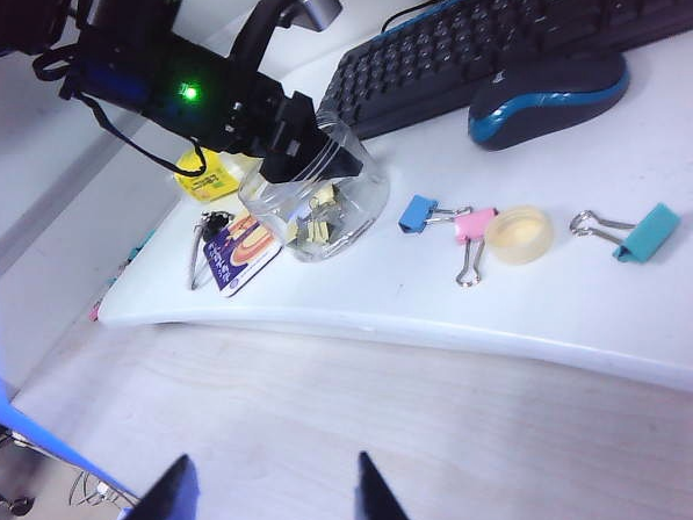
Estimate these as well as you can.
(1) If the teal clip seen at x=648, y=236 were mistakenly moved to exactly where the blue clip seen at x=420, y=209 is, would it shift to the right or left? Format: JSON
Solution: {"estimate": "left"}
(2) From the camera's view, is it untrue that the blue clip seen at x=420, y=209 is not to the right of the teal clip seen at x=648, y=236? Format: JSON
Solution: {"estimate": "no"}
